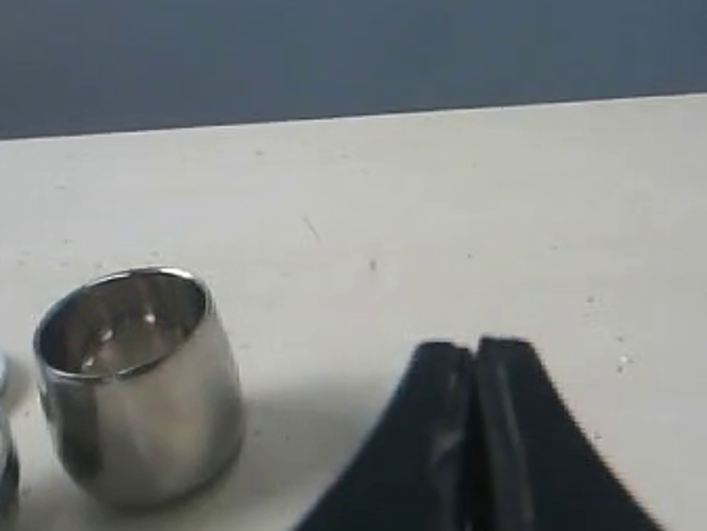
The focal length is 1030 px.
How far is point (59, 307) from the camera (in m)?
0.410
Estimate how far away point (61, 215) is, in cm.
62.2
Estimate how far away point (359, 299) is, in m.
0.527
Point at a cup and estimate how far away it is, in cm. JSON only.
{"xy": [137, 368], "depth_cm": 37.9}
